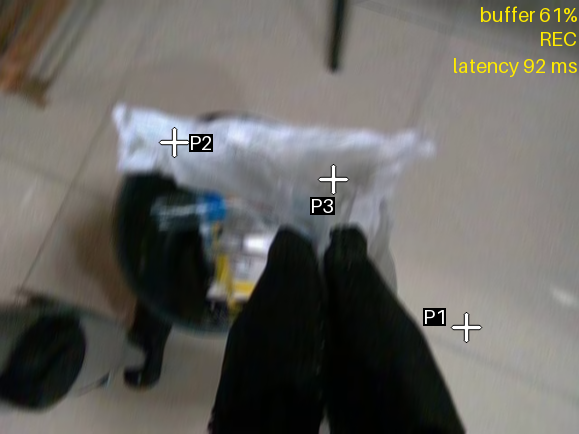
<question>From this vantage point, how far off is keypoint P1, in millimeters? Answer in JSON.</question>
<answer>{"estimate_mm": 611}</answer>
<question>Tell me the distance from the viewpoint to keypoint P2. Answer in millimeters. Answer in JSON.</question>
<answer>{"estimate_mm": 118}</answer>
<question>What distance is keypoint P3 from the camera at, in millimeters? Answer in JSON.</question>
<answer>{"estimate_mm": 118}</answer>
